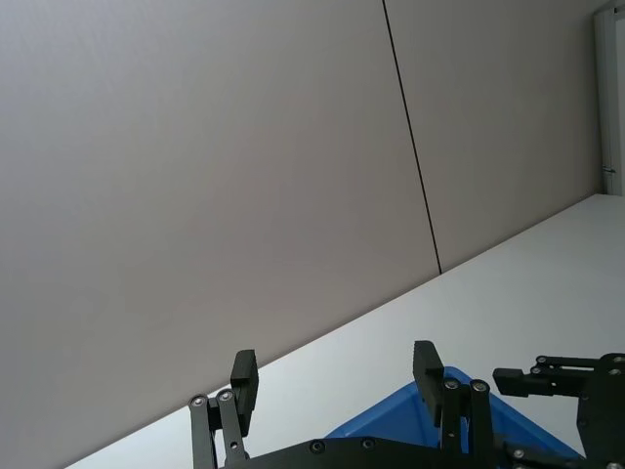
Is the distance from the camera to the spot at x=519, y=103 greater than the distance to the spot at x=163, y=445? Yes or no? Yes.
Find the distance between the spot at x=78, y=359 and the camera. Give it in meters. 0.474 meters.
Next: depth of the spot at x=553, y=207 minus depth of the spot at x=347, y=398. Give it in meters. 0.306 meters.
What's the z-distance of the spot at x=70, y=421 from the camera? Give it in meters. 0.481 meters.
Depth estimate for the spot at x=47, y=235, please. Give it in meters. 0.440 meters.
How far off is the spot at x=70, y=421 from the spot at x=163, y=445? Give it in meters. 0.124 meters.
